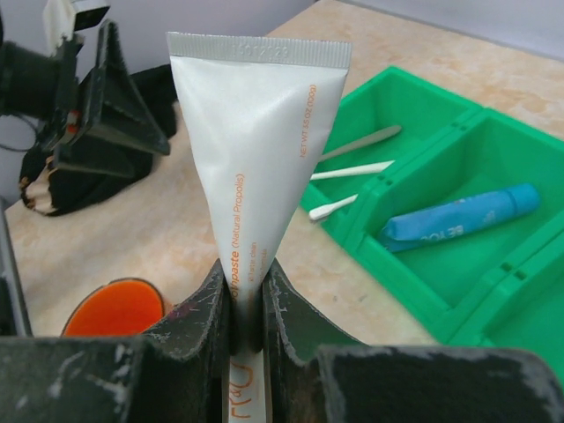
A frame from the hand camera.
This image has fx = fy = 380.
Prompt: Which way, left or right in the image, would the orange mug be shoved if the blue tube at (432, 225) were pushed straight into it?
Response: left

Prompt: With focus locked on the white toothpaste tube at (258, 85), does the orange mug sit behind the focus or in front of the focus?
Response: behind the focus

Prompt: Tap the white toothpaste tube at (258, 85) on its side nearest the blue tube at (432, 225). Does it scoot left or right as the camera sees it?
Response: left

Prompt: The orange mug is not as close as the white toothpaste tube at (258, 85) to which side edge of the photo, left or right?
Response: right

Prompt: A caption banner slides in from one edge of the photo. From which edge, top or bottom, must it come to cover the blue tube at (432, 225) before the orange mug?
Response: top

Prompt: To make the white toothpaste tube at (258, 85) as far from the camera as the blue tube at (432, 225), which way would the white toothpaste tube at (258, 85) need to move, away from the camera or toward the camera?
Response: away from the camera

